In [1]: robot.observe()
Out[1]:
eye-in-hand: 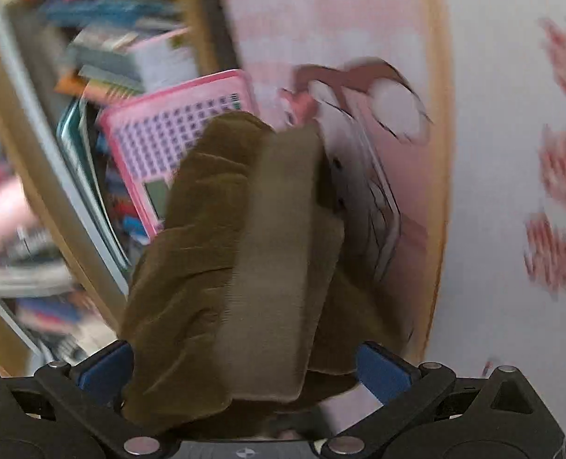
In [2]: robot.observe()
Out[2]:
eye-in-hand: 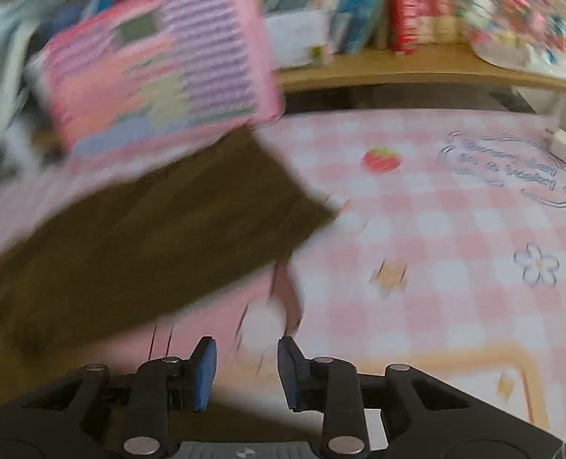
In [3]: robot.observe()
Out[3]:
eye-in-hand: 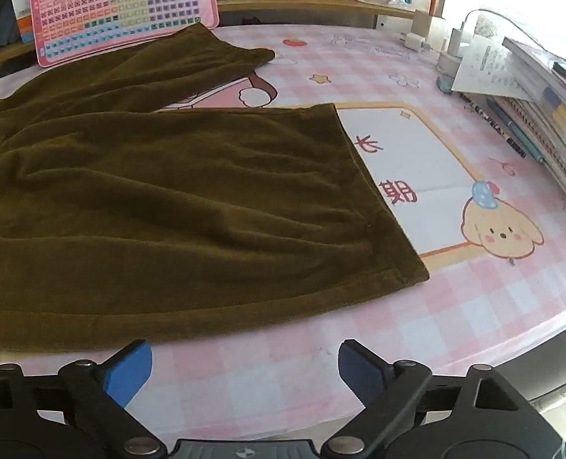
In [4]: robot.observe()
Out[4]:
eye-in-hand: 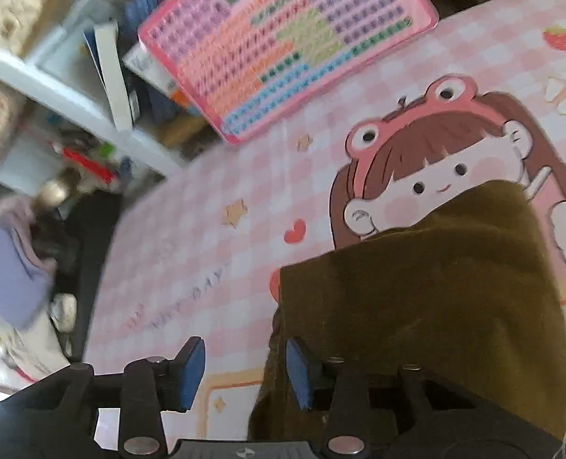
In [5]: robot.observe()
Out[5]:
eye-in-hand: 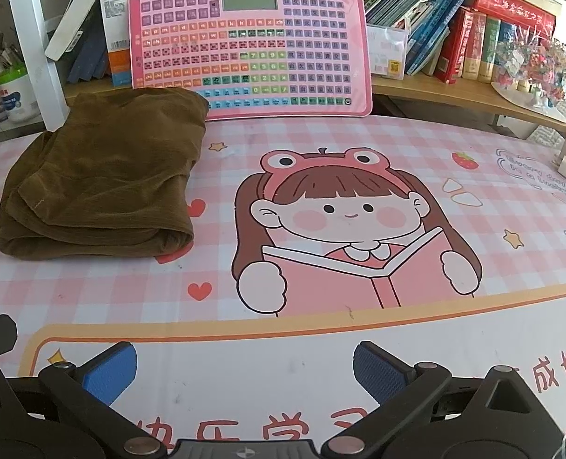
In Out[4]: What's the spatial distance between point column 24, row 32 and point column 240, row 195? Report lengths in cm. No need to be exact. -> 39 centimetres.
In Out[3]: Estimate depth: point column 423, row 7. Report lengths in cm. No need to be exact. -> 62 centimetres.
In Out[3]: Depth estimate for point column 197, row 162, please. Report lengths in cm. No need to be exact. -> 26 centimetres.
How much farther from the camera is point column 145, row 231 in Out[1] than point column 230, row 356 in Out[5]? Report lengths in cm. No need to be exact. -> 33 centimetres.
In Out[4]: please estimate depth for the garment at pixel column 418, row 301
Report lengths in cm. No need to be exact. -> 15 centimetres.
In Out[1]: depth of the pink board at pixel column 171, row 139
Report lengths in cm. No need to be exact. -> 45 centimetres.
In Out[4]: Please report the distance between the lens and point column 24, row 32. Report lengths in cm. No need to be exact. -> 32 centimetres.
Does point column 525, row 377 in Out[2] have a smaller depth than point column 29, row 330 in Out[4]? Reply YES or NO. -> YES.
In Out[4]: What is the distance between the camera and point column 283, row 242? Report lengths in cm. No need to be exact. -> 32 centimetres.
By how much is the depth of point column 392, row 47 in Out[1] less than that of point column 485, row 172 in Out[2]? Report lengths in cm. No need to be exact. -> 13 centimetres.
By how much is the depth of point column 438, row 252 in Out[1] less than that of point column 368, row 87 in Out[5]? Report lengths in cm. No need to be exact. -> 25 centimetres.
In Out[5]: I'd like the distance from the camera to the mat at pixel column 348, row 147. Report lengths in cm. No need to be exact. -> 39 centimetres.
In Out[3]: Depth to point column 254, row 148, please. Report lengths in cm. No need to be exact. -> 29 centimetres.
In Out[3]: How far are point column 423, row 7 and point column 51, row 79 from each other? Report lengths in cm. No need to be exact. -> 74 centimetres.
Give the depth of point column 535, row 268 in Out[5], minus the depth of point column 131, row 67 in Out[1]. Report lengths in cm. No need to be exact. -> -16 centimetres.
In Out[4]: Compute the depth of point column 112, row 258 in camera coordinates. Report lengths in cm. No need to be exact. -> 58 centimetres.
